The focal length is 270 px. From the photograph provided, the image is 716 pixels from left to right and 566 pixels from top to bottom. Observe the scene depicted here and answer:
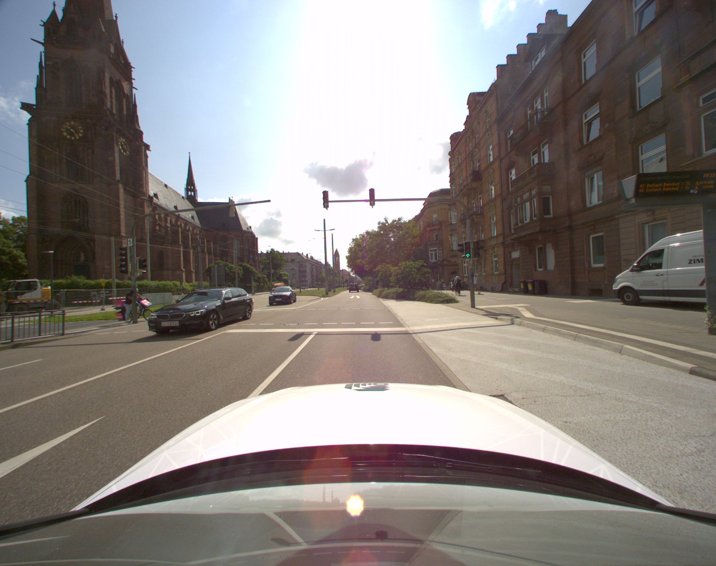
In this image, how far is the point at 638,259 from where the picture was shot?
33.5ft

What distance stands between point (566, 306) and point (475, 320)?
5102mm

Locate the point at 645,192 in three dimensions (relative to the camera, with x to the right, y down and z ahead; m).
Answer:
(5.76, -1.79, 5.46)

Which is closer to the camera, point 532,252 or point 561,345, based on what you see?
point 561,345

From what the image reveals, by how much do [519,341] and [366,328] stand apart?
4366mm

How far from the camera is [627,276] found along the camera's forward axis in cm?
1063

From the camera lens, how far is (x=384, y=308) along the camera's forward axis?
1562cm

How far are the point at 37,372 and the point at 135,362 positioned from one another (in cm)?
168

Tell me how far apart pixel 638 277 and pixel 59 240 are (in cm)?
7055

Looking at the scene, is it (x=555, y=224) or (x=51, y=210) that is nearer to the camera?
(x=555, y=224)

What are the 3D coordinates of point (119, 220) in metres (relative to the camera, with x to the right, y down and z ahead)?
(-43.26, -10.75, 47.60)

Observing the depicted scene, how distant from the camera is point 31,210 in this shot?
143ft

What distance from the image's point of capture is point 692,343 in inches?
186

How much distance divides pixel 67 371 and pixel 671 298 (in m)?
16.7

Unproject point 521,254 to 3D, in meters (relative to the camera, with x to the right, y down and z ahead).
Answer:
(13.11, -2.20, 22.16)

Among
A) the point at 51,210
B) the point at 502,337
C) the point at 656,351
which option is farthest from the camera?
the point at 51,210

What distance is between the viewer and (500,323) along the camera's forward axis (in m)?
8.29

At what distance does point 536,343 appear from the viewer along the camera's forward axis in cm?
567

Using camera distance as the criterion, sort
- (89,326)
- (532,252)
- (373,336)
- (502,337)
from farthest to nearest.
(532,252), (89,326), (373,336), (502,337)

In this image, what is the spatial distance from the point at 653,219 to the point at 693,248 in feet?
15.5

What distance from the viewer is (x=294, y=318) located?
38.8ft

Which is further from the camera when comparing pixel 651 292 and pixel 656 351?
pixel 651 292

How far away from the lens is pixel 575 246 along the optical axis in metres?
16.5
